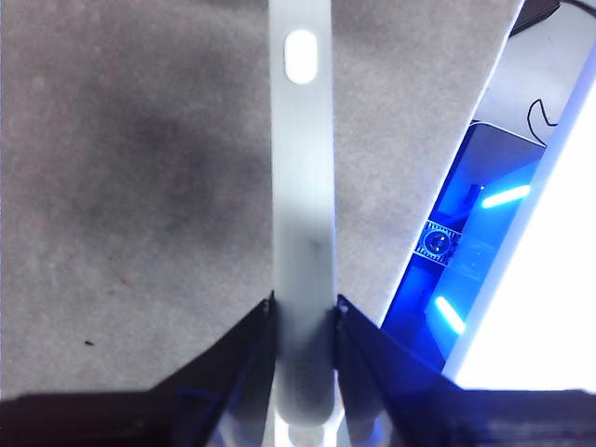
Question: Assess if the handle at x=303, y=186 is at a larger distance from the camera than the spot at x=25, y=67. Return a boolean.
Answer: False

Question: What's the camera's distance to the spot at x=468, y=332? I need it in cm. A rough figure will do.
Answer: 24 cm

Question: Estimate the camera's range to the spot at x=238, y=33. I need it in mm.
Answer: 246 mm

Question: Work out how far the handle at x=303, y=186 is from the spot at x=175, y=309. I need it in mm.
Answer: 165 mm

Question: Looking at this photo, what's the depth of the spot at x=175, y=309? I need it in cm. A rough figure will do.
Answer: 25 cm

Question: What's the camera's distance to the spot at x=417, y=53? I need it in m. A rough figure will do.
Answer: 0.24 m

